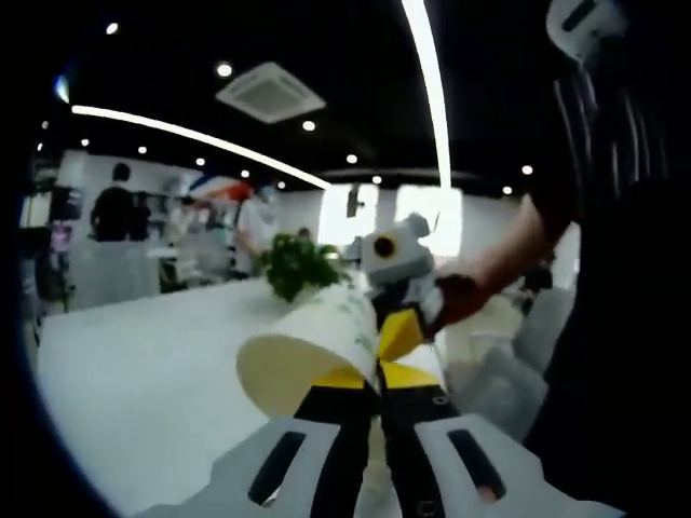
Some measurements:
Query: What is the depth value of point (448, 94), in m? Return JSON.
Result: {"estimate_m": 2.024}
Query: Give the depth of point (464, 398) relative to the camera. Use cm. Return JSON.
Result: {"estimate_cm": 36.2}
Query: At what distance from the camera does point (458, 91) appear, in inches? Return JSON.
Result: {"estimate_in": 75.7}
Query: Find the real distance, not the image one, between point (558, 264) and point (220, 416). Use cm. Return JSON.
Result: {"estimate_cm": 505.4}
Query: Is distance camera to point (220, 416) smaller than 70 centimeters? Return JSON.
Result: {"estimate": true}
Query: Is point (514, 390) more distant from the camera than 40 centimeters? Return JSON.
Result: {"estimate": false}
